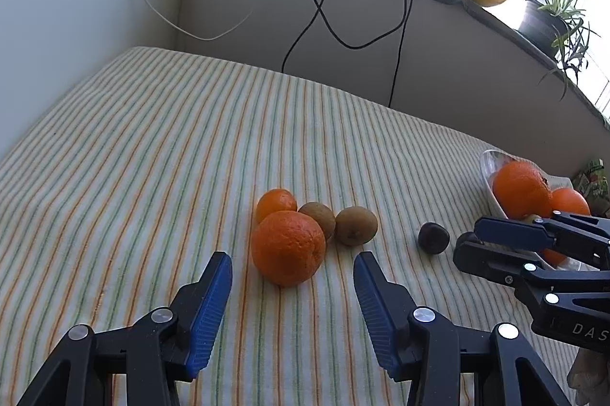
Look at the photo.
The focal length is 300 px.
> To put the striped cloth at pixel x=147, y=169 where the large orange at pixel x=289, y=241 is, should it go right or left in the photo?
Right.
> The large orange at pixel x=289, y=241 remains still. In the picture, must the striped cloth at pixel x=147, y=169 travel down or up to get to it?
Down.
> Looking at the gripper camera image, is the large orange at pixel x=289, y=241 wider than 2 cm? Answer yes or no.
Yes.
